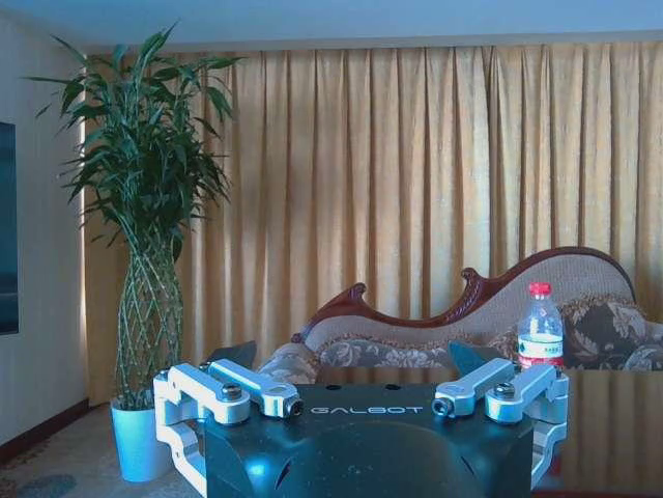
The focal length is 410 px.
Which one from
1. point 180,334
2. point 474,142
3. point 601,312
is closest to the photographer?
point 601,312

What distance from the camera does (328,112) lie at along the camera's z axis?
102.42 inches

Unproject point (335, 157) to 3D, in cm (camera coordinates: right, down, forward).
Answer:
(1.2, -62.0, 260.5)

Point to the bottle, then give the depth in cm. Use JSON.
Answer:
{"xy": [540, 326], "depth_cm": 64.2}

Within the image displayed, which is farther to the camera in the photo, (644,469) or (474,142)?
(474,142)

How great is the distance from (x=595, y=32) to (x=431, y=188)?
1.241m

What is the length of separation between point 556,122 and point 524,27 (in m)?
0.650

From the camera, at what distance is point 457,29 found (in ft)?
7.358

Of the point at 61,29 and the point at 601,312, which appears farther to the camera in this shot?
the point at 61,29

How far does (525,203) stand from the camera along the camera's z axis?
258.4cm

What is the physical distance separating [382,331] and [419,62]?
5.641ft

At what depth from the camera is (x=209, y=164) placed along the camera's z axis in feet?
6.709

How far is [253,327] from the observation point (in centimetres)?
266.2

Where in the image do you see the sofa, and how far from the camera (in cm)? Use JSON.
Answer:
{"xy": [457, 332], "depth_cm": 195.3}

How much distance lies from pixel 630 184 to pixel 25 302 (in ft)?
11.837

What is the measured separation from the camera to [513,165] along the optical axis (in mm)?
2560

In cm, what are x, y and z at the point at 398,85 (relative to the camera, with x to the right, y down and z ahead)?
(41.2, -106.9, 257.6)

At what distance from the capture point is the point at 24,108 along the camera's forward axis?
7.130 feet

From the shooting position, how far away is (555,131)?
256.8 cm
